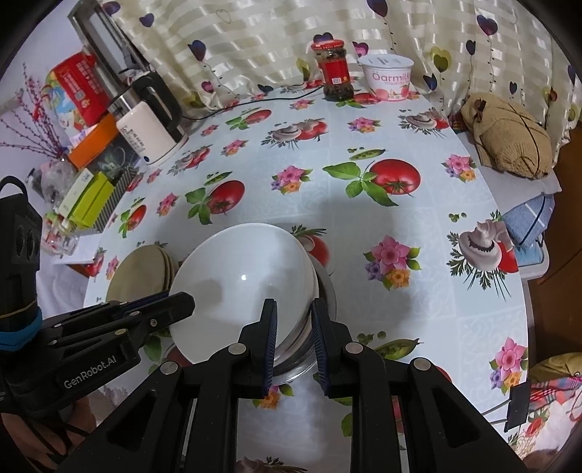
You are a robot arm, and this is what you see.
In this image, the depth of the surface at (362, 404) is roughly 5.0 cm.
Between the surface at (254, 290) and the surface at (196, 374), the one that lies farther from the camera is the surface at (254, 290).
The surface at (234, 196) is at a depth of 32.0 cm.
